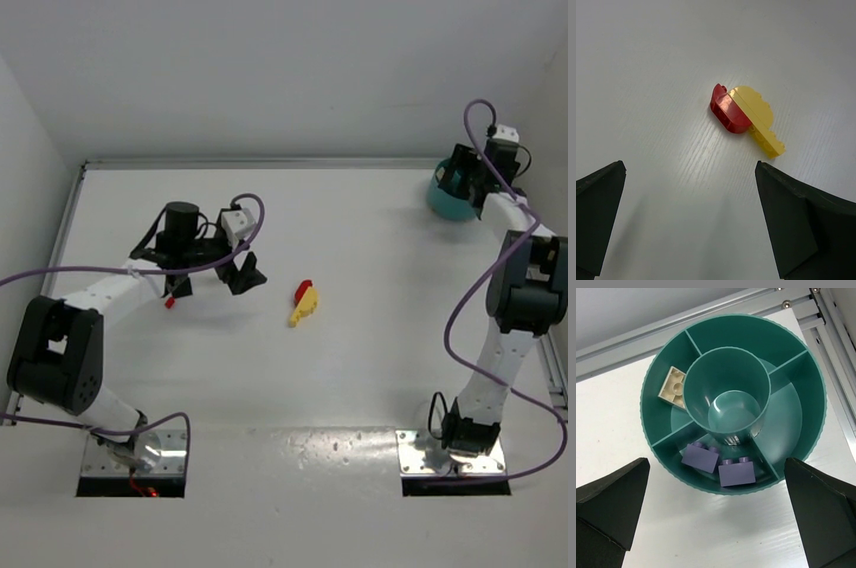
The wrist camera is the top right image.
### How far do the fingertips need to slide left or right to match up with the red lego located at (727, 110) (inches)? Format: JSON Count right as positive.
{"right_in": 1.6}

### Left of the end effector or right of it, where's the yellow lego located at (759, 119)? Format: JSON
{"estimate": "right"}

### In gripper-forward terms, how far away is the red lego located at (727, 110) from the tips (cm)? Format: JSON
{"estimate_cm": 11.3}

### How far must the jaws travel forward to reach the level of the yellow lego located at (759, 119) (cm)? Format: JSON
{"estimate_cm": 10.4}

